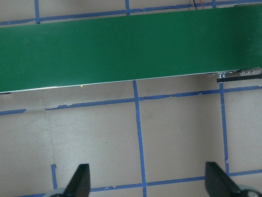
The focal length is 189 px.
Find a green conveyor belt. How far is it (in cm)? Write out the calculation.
Position in the image: (131, 47)
Opposite edges: (127, 16), (133, 79)
Apparent size = sqrt((133 - 127)**2 + (79 - 16)**2) = 63 px
Real size ~ 14.8 cm
Depth = focal length * real size / apparent size = 189 * 14.8 / 63 = 44.4 cm
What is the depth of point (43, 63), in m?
0.439
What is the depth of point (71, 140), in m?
0.525
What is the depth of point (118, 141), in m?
0.529
